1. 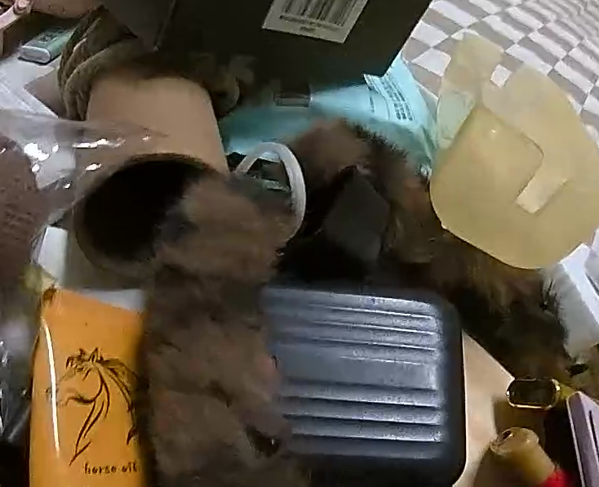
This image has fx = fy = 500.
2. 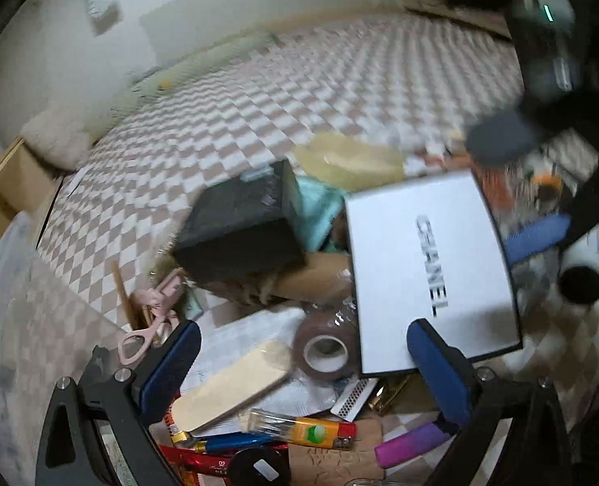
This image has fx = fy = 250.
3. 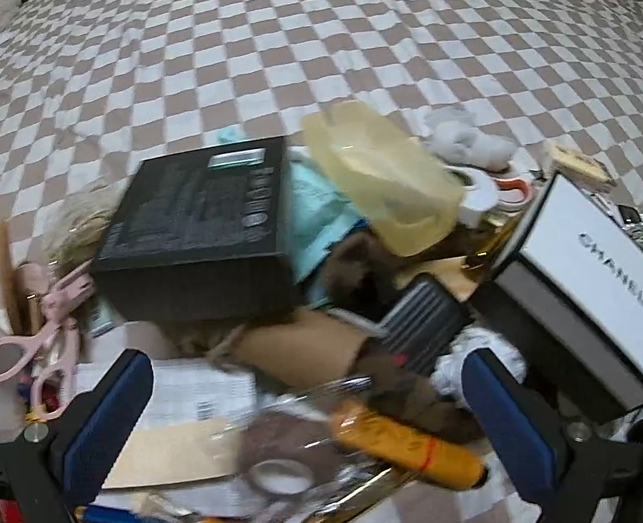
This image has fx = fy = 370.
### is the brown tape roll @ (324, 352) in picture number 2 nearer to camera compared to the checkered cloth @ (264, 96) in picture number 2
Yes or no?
Yes

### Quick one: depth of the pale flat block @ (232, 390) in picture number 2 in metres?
0.166 m

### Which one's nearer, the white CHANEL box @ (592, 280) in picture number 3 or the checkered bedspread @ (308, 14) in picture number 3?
The white CHANEL box

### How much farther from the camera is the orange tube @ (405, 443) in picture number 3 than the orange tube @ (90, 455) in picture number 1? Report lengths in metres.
0.087 m

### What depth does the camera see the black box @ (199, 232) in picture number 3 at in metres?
0.160 m

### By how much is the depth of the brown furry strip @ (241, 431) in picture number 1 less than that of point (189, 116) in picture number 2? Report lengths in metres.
0.462 m

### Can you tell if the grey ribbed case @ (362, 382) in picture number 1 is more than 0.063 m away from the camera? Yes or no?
Yes

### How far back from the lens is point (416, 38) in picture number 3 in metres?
0.387 m

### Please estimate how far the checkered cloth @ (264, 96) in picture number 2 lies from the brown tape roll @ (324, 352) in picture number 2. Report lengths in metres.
0.547 m

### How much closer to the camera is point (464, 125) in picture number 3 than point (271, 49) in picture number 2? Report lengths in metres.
0.489 m

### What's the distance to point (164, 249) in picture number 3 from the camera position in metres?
0.156 m

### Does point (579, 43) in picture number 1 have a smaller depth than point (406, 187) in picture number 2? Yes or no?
No

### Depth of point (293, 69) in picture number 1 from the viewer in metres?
0.164 m

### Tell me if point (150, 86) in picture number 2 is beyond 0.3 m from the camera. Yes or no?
Yes

